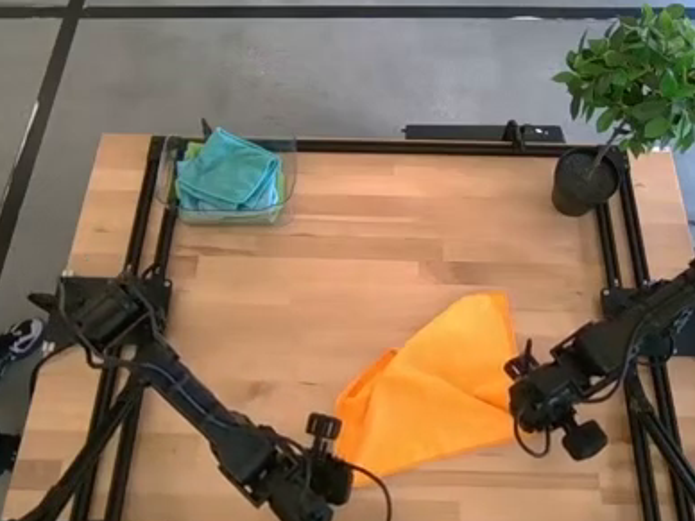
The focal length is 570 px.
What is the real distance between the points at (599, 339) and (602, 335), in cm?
0.7
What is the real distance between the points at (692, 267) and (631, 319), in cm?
10.2
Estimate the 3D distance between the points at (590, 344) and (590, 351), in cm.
1.0
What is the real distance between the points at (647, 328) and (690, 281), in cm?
8.2
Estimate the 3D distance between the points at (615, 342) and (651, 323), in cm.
5.4
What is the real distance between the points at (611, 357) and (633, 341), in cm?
3.6
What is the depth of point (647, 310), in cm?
73.1
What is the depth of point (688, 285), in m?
0.70
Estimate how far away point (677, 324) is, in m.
0.91
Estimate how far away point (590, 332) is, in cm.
77.7
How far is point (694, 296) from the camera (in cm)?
69.3
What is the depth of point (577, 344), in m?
0.79
